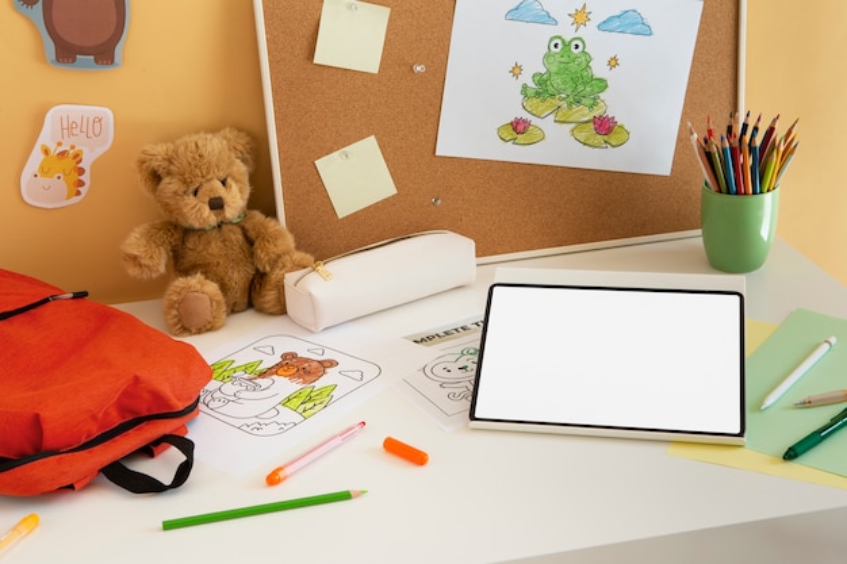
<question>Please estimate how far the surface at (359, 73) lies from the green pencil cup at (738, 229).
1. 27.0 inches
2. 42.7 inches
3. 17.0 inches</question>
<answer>3</answer>
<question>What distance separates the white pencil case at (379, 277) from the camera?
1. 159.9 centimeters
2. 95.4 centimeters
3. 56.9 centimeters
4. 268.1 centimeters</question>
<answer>1</answer>
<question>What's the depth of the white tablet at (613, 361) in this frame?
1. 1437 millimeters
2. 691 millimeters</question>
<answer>1</answer>
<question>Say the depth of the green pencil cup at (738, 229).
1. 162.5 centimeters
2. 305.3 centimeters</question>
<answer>1</answer>
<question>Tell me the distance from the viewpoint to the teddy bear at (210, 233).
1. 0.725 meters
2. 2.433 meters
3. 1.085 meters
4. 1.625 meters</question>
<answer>4</answer>
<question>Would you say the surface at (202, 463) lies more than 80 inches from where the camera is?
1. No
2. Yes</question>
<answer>1</answer>
